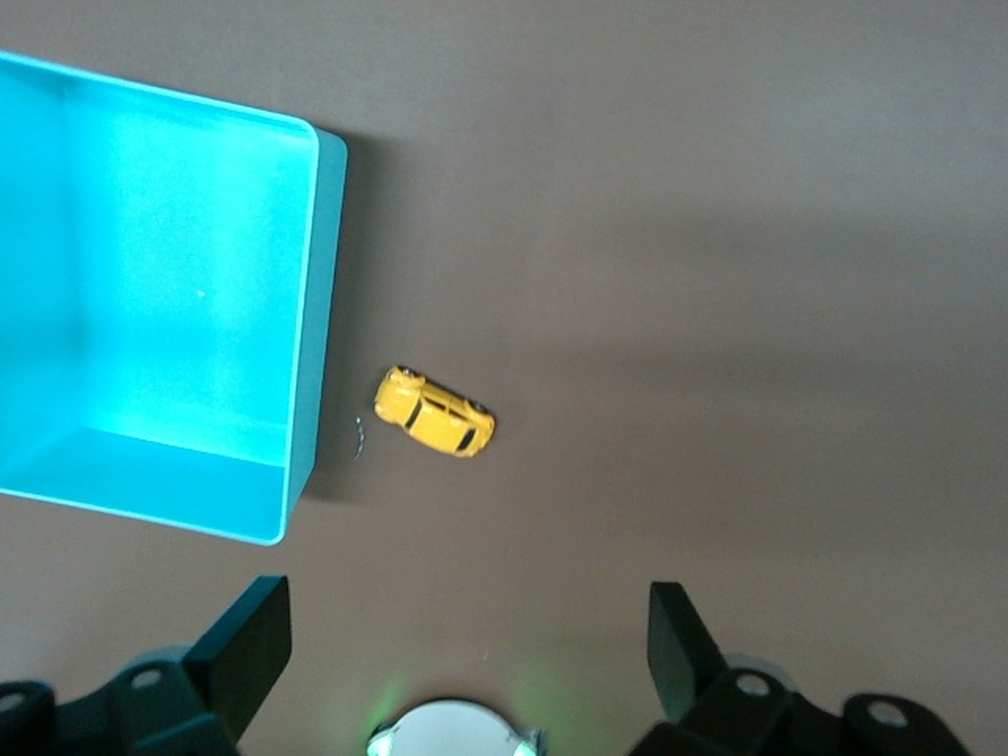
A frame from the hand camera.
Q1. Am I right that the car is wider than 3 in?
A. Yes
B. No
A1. B. No

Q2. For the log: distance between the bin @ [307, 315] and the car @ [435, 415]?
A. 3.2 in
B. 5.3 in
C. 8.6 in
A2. B. 5.3 in

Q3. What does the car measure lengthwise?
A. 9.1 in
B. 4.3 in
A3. B. 4.3 in

